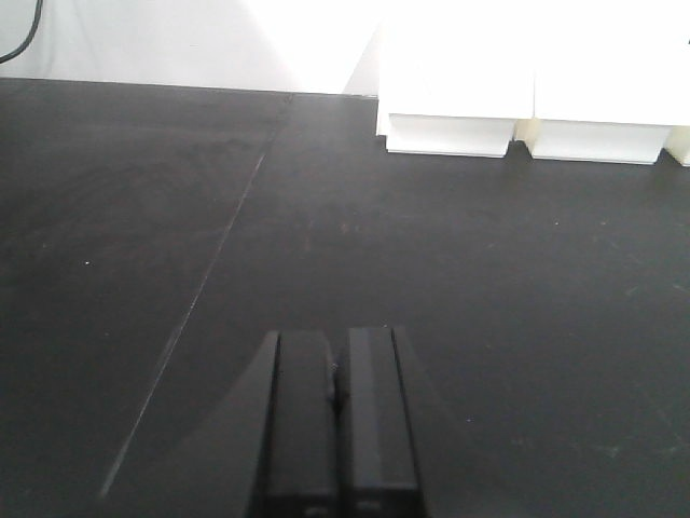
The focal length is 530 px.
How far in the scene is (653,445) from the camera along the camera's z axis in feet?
0.929

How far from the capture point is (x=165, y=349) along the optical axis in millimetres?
331

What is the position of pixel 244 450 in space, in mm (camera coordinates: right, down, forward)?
(-13, 31, 78)

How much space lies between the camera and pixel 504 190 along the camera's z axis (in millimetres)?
521

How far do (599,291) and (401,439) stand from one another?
357 mm

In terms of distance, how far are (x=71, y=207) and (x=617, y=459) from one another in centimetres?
44.8

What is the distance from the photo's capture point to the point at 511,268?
1.351 ft

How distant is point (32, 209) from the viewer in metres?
0.469

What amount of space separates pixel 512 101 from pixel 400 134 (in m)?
0.117

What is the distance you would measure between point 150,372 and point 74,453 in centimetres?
5.8

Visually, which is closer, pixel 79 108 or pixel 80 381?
pixel 80 381

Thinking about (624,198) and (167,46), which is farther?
(167,46)

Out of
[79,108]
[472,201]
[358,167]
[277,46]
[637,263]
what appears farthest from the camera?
[277,46]

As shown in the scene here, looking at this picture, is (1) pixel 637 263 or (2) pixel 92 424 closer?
(2) pixel 92 424

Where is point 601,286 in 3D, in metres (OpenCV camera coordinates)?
(0.196, 0.038, 0.396)

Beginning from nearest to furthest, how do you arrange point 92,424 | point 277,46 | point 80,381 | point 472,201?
point 92,424
point 80,381
point 472,201
point 277,46

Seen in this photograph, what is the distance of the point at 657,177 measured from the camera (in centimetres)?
55.2

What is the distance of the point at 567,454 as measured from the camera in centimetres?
27.6

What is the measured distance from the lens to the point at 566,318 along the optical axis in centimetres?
36.5

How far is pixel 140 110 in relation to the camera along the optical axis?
0.687 meters

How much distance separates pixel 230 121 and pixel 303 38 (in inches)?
6.83

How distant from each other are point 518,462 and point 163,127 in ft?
1.739

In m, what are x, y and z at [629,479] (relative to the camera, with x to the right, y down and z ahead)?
(0.145, 0.121, 0.266)
